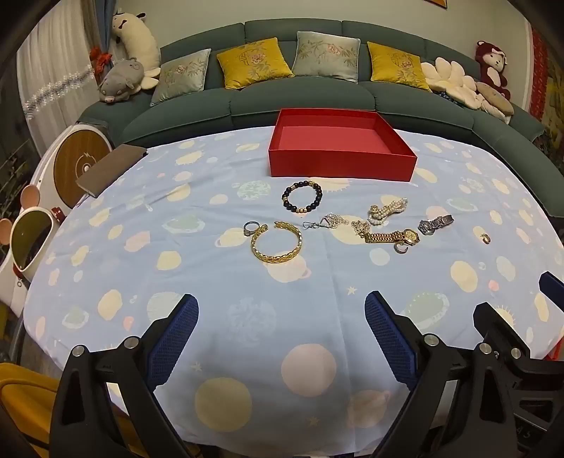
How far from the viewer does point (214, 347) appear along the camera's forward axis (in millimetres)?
177

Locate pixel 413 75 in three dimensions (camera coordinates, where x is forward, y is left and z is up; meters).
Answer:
(0.925, -0.837, 1.035)

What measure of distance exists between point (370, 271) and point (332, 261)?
0.142ft

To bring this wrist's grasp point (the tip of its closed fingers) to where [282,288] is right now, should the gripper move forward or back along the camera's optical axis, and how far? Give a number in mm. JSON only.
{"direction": "forward", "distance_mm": 84}

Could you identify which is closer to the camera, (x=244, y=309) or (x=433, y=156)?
(x=244, y=309)

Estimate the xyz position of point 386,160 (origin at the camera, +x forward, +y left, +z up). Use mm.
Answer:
(297, -159, 119)

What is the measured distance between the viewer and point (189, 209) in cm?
31.0

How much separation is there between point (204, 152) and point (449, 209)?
0.495 m

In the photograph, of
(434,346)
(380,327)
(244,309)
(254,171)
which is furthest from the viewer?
(254,171)

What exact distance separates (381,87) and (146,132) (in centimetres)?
131.6

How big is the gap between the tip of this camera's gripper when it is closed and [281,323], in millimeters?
75

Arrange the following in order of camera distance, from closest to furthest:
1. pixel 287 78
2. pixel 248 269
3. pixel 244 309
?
pixel 244 309
pixel 248 269
pixel 287 78

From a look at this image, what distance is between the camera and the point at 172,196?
339 mm

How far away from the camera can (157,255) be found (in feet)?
0.829

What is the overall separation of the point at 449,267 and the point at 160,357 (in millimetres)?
289

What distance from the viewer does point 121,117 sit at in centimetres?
90.3

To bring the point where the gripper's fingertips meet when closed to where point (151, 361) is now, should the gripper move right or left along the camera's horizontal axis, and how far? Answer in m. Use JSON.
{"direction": "left", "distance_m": 0.047}

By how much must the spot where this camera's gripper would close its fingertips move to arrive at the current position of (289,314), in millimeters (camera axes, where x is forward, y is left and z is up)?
(66, -6, -38)

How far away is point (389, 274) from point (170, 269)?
0.826 feet

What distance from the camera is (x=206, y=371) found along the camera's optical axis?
0.161 m

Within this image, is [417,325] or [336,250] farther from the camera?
[336,250]

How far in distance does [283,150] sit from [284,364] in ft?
0.904

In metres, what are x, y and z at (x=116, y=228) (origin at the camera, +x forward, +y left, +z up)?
(0.299, 0.291, 0.015)

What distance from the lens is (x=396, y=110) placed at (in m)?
0.839

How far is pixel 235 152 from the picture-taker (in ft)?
1.383

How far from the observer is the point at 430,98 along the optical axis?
0.838 meters
